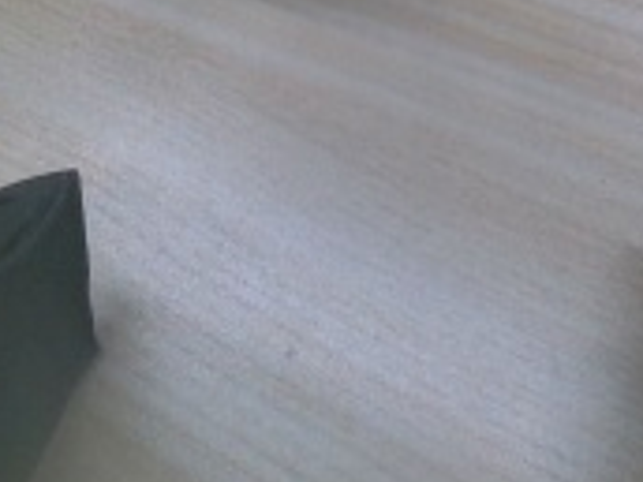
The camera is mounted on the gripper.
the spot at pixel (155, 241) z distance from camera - 11.3 centimeters
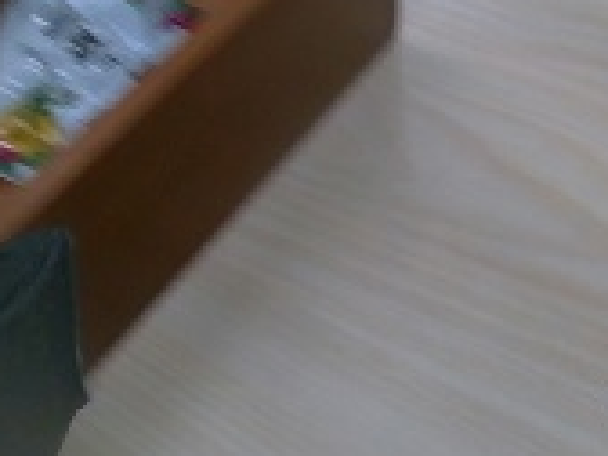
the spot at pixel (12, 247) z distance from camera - 8.8 centimeters
